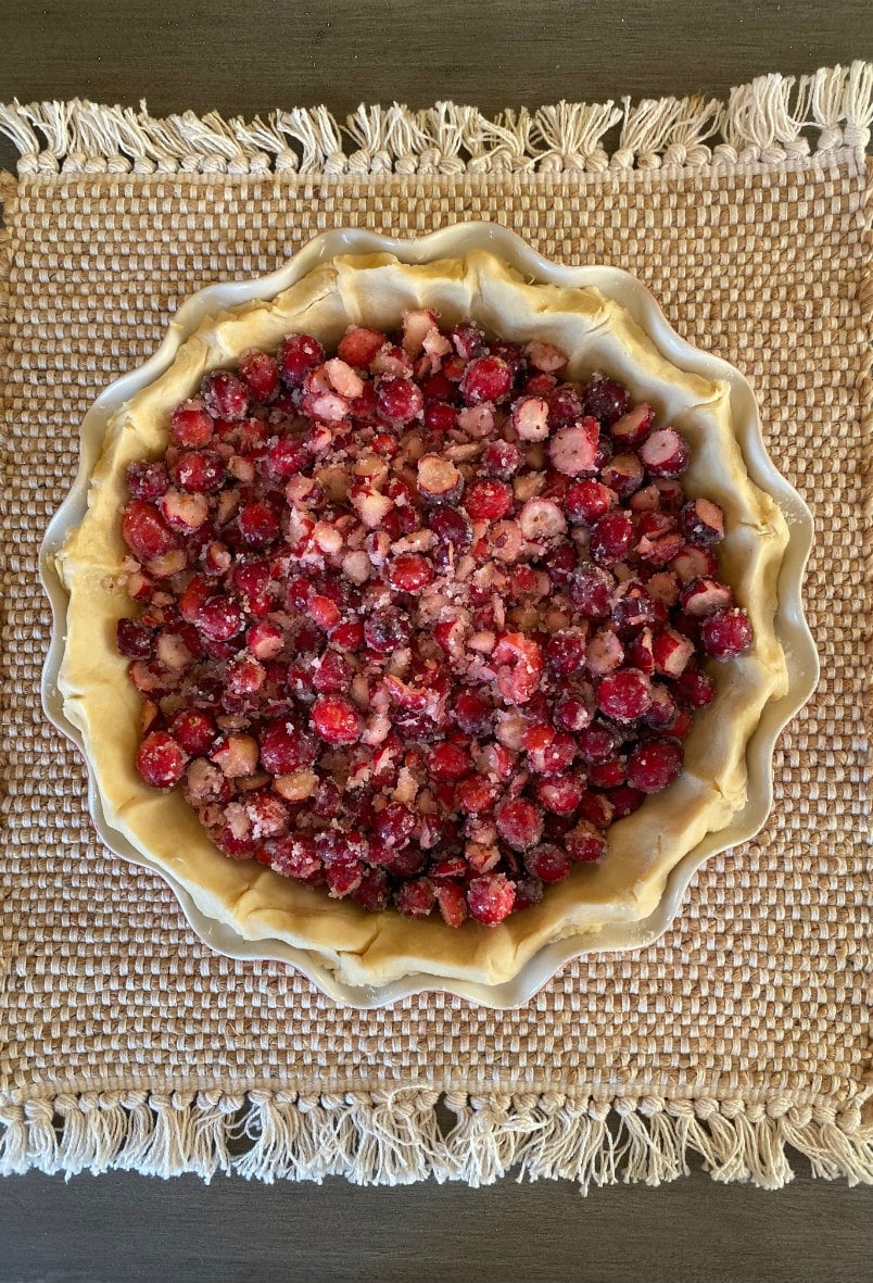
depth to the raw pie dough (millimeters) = 499
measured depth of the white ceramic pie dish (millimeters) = 500
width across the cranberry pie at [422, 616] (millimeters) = 259
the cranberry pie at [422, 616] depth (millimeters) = 514
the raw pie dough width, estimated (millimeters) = 251
